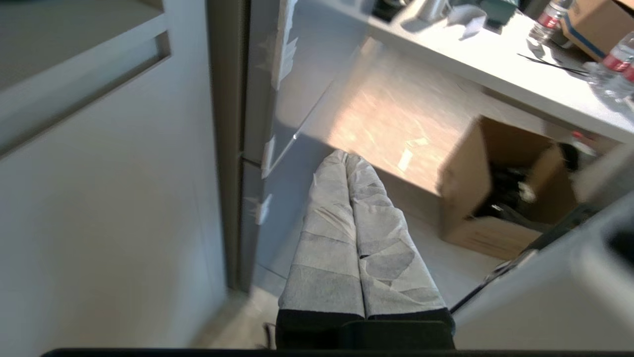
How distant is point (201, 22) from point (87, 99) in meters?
0.168

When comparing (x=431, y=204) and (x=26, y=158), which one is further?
(x=431, y=204)

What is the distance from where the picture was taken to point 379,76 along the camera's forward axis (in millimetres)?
2366

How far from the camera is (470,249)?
5.101ft

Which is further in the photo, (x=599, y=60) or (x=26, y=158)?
(x=599, y=60)

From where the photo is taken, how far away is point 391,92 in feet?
7.476

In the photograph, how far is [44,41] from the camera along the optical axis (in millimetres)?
263

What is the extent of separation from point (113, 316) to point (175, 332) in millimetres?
347

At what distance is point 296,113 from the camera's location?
64.6cm

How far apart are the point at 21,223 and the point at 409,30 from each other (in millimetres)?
1040

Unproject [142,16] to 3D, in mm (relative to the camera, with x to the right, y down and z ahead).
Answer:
(-170, -161, 314)

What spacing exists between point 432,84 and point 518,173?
3.707ft

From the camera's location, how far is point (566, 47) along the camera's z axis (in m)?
1.146

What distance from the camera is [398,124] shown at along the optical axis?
2094 mm

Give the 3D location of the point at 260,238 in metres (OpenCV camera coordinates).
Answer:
(-0.146, 0.147, 0.848)

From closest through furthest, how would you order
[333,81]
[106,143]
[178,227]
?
[106,143]
[178,227]
[333,81]

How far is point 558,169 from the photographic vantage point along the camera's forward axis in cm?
141.2

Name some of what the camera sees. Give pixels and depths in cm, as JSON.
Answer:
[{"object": "cardboard box", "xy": [500, 194], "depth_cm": 147.7}]
